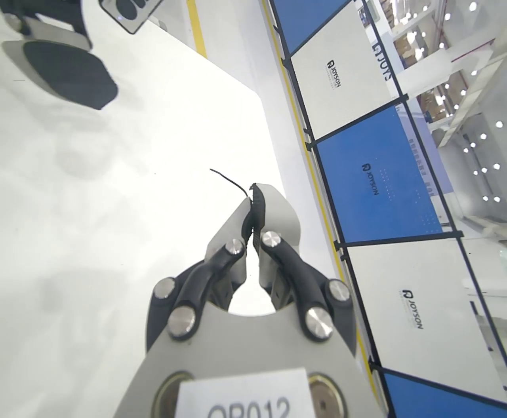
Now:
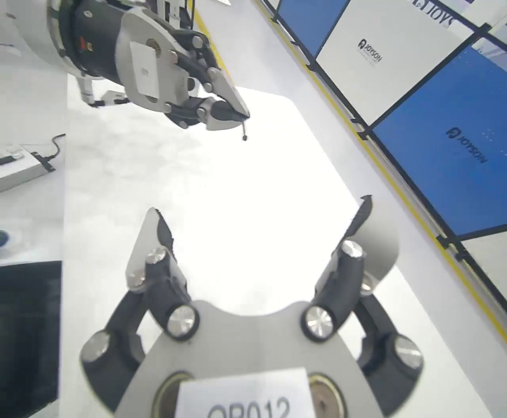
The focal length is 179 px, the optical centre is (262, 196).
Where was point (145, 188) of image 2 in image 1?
[69, 157]
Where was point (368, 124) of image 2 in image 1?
[315, 138]
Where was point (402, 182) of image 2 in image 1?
[325, 194]
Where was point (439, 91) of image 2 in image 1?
[367, 133]
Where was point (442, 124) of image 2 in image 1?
[361, 158]
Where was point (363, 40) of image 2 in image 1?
[332, 61]
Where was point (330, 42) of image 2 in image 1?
[306, 48]
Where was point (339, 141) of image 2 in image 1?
[289, 145]
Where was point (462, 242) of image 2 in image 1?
[348, 248]
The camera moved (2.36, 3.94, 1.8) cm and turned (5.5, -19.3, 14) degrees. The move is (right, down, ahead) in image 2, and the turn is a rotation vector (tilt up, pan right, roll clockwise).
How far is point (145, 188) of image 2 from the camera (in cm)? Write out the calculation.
In image 1: (69, 157)
Lens distortion: small
Corrected for the turn = (69, 157) rotated by (-5.5, 19.3, -14) degrees = (167, 212)
Disparity in y = 212 - 188 = 24 px
Pixels from centre = 212 - 196 = 16 px
Depth = (focal length * move down - pixels from centre * move ahead) / disparity = (179 * 3.94 - 16 * 1.8) / 24 = (705.26 - 28.8) / 24 = 676.46 / 24 = 28.2 cm
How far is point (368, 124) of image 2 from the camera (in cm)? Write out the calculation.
In image 1: (315, 138)
Lens distortion: small
Corrected for the turn = (315, 138) rotated by (-5.5, 19.3, -14) degrees = (370, 129)
Disparity in y = 129 - 124 = 5 px, too small to triangulate
Depth by eye ≈ 198.0 cm
